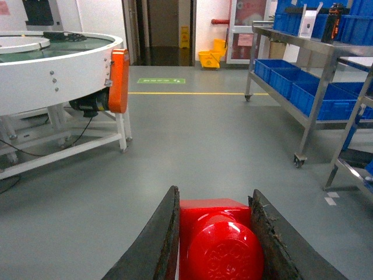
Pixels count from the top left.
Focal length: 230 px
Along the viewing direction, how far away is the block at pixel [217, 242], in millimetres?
73
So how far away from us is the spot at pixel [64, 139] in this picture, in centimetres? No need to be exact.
204
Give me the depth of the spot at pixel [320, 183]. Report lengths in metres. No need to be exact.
1.70
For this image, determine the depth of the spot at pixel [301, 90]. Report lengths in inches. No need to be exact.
72
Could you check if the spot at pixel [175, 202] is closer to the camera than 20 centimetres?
yes
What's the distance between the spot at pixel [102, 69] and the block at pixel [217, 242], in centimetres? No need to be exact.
163
